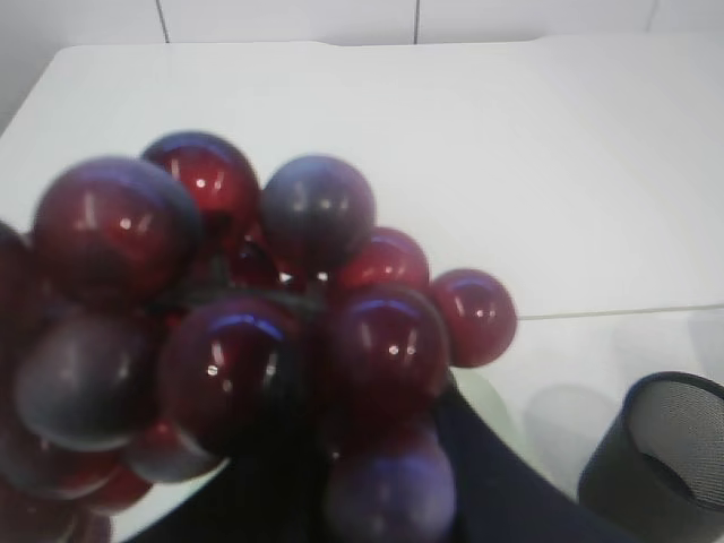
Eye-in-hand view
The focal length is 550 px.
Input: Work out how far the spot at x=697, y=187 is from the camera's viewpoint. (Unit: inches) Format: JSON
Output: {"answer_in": 25}
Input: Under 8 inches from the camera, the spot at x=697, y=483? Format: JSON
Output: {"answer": false}
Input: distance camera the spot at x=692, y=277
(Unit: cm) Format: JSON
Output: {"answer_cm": 54}
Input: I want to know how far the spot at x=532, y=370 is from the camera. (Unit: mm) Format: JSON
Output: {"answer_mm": 459}
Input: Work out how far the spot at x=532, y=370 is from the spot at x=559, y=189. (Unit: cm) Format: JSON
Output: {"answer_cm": 26}
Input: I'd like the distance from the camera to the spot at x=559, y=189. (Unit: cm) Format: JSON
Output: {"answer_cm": 63}
